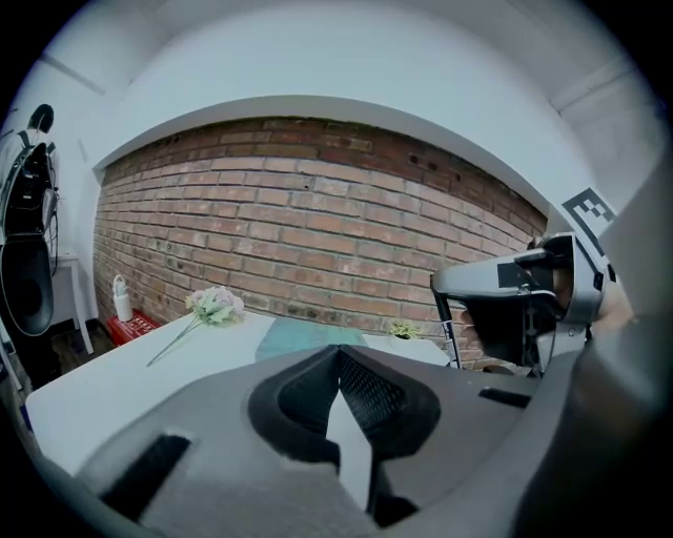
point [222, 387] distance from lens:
5.0 cm
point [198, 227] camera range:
47.5 cm
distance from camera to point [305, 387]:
7.0 cm
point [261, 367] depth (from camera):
7.2 cm
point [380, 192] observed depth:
47.5 cm
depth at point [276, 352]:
28.4 cm
